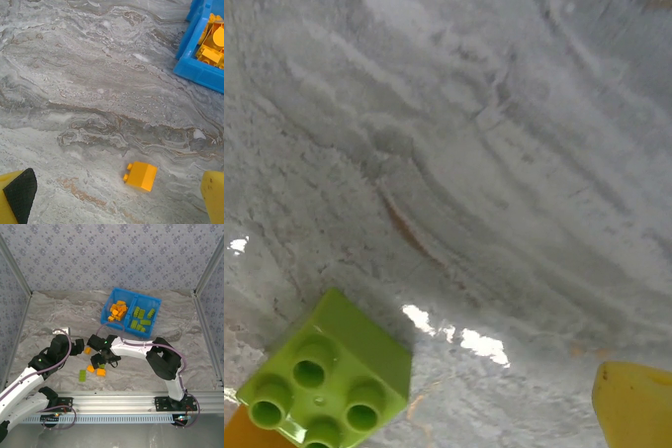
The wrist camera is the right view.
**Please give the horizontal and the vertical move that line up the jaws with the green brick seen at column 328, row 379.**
left: 0.7 inches, up: 0.1 inches

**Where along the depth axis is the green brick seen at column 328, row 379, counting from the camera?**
roughly 3.5 inches

